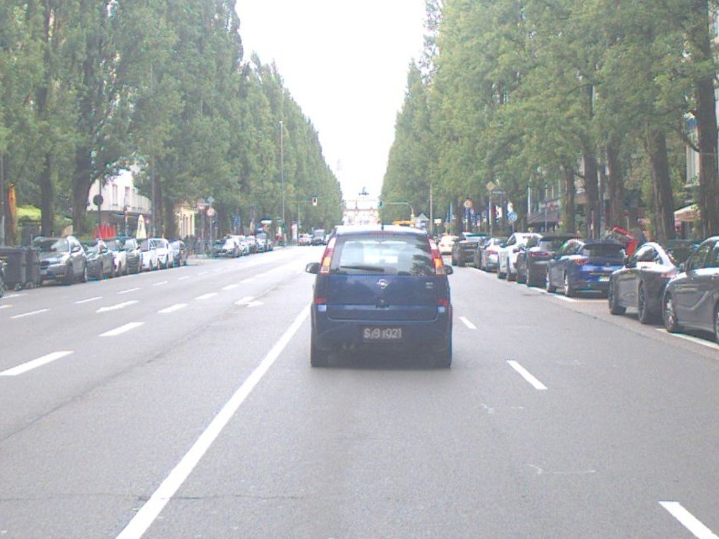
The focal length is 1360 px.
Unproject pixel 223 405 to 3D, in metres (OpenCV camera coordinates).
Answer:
(-1.22, 1.17, 12.28)

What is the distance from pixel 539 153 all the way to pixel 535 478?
49569 mm

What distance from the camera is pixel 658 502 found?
25.9 ft

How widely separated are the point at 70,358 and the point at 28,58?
4639 centimetres

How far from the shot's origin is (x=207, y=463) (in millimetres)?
9272

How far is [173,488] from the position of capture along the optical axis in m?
8.30

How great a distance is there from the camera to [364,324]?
49.2ft

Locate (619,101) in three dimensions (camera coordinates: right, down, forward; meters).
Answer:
(8.01, -4.96, 41.49)

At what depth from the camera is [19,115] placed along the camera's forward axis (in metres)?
54.7

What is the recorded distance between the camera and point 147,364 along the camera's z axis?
16292 millimetres

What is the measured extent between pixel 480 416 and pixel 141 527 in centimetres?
502

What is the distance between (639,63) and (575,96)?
64.6 feet

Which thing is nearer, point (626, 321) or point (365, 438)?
point (365, 438)

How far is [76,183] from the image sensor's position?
7522 cm

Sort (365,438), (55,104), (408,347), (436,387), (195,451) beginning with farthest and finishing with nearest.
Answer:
(55,104)
(408,347)
(436,387)
(365,438)
(195,451)

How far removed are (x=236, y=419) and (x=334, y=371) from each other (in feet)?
13.4

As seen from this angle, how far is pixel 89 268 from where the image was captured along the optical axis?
51.5 m

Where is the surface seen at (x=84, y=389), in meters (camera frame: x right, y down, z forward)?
(-2.75, 1.14, 13.69)

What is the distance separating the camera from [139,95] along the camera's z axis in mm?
76500

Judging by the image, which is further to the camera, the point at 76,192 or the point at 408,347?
the point at 76,192

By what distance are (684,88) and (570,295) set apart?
6.00 metres

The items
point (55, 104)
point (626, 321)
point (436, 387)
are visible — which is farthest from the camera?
point (55, 104)

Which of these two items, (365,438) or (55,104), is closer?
(365,438)
